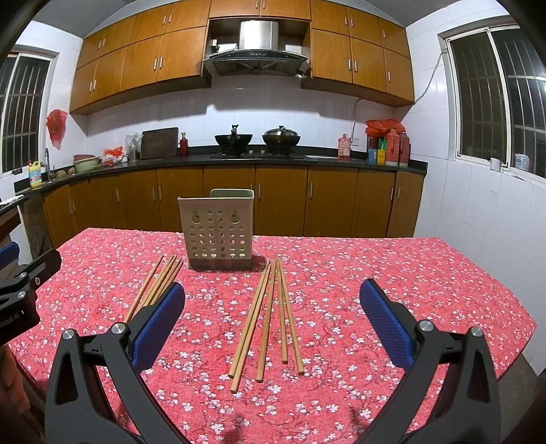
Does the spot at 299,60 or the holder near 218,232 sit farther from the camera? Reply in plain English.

As for the spot at 299,60 and the holder near 218,232, the farther away is the spot at 299,60.

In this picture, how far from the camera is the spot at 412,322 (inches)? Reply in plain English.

The distance between the lens and the spot at 412,322 is 2.7in.

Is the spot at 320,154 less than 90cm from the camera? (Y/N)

N

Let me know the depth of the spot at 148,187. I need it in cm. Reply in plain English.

The spot at 148,187 has a depth from the camera of 142.1cm.

